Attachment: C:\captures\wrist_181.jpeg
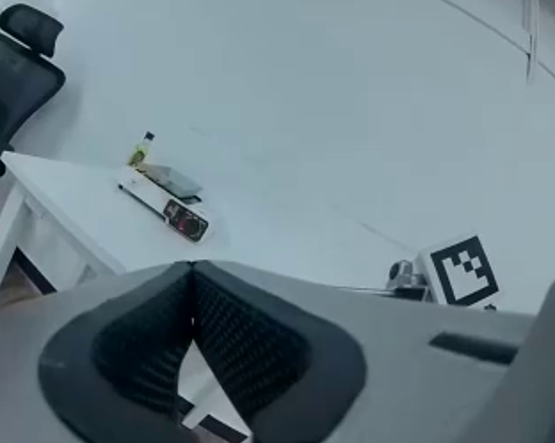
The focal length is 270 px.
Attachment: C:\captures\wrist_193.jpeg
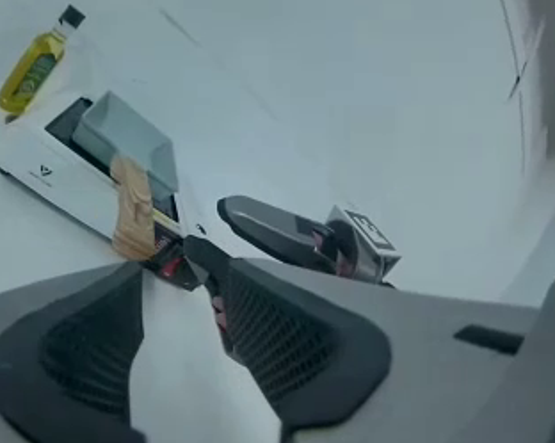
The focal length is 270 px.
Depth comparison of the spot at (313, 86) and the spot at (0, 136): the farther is the spot at (313, 86).
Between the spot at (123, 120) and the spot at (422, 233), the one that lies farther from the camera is the spot at (422, 233).
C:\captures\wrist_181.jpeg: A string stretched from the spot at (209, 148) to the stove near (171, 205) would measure 0.352 m.
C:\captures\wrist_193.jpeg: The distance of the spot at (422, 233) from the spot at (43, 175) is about 1.366 m.
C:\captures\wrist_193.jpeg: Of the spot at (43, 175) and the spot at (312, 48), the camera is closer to the spot at (43, 175).
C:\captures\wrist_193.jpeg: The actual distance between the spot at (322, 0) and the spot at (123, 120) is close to 0.517 m.
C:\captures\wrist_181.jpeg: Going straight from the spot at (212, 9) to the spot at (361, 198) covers 1.041 m.
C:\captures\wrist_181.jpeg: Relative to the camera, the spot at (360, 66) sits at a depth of 1.007 m.
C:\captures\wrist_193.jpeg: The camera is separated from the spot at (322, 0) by 0.492 m.
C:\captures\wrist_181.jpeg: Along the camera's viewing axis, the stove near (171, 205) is 0.769 m out.
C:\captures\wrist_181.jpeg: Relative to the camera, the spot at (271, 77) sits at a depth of 0.996 m.
